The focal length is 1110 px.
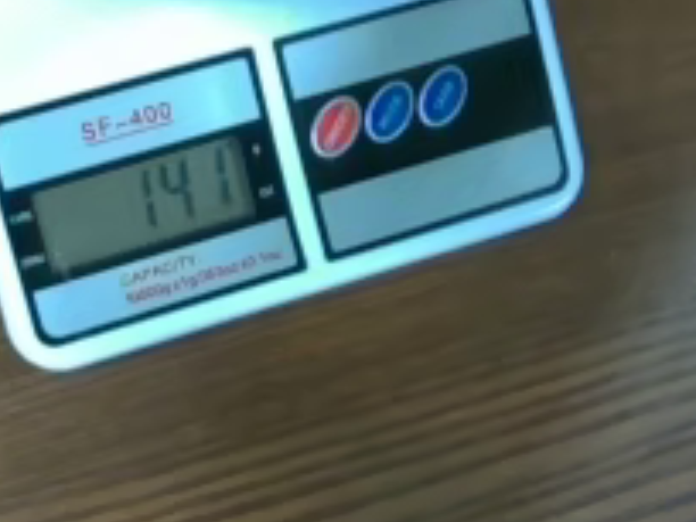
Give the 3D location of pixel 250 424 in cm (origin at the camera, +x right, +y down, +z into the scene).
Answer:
(-2.5, 4.2, 28.7)

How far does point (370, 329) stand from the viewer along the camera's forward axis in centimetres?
29.9

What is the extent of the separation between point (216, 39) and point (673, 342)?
15.4 centimetres

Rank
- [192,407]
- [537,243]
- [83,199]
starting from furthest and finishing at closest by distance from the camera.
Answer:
[537,243] > [192,407] > [83,199]

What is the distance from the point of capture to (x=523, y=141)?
295 millimetres

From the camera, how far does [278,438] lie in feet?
0.950

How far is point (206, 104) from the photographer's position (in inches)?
10.30

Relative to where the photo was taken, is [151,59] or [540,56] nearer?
[151,59]

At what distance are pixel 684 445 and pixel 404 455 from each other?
80mm

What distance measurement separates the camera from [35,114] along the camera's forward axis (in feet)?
0.808

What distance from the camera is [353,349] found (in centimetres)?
29.7

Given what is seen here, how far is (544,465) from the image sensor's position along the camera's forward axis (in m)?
0.316

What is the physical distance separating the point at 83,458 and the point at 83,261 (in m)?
0.052

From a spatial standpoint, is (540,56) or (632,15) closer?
(540,56)

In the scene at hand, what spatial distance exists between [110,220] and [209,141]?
30 millimetres

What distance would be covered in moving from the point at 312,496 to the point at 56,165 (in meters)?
0.109

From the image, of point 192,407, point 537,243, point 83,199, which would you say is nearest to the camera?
point 83,199

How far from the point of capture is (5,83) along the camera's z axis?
243mm

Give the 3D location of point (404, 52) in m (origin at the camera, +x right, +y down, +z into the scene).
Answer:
(0.013, -0.051, 0.280)

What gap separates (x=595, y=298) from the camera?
0.323m

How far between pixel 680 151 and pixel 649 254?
3.0cm

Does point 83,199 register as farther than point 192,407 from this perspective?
No

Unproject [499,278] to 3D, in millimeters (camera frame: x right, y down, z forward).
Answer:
(38, 4, 313)
